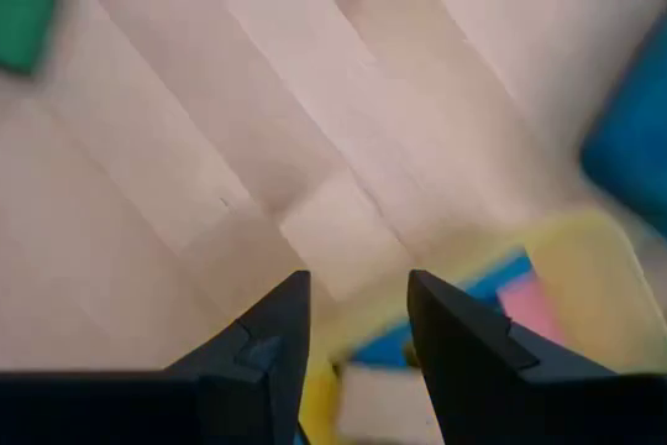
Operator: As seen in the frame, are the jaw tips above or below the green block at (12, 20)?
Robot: The jaw tips appear below the green block at (12, 20) in the frame.
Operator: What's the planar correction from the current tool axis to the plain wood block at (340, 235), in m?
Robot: It's 0.003 meters left and 0.023 meters down in the gripper's frame.
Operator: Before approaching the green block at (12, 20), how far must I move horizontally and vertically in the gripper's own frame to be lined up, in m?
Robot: The in-plane displacement from the gripper axis to the green block at (12, 20) amounts to 0.144 meters left and 0.076 meters up.
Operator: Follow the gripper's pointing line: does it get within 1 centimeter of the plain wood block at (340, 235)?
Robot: Nope.
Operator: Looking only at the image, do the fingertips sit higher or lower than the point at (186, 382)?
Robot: The fingertips are higher in the image.
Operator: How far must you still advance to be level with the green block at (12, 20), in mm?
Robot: Approximately 93 millimeters.
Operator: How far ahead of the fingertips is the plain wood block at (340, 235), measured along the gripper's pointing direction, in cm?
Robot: 9.2 centimeters or so.
